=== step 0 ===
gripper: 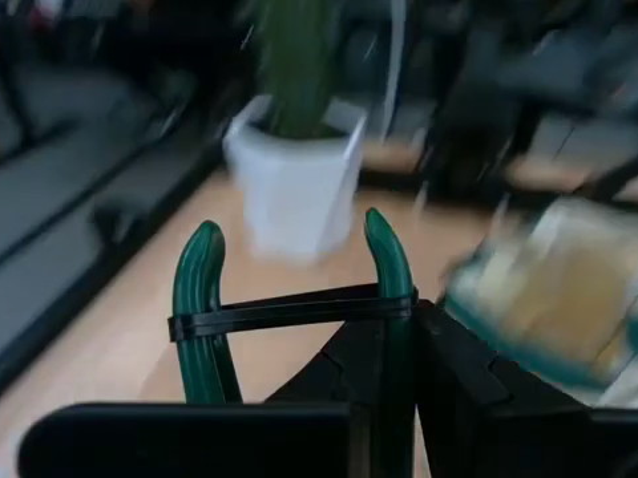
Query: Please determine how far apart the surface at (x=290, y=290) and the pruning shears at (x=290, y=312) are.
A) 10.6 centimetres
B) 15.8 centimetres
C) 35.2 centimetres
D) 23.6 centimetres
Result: C
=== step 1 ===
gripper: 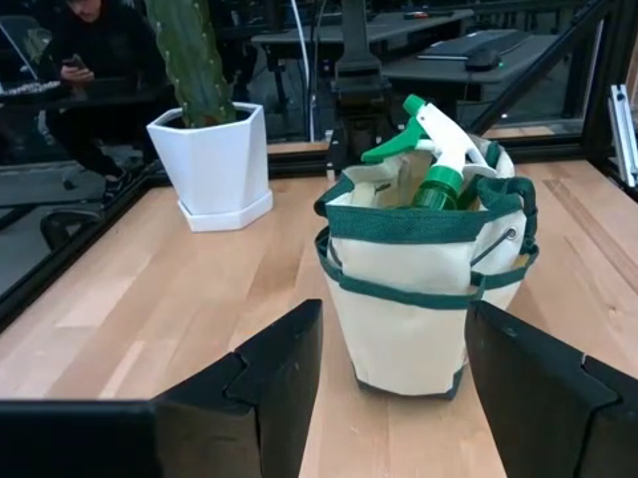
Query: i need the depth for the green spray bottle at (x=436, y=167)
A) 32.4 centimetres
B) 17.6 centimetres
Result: A
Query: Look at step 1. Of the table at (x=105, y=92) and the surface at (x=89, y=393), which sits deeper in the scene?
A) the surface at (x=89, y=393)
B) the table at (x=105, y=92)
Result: B
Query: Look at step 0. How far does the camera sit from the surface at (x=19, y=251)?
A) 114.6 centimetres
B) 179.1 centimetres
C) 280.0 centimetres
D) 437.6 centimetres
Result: B
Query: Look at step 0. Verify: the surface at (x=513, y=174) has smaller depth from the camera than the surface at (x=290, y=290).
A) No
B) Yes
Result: A
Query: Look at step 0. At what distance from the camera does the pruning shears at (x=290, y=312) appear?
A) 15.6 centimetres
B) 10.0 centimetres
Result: B
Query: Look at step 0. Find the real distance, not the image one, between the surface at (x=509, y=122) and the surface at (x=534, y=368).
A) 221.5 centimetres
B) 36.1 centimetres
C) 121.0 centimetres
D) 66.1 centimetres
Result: B
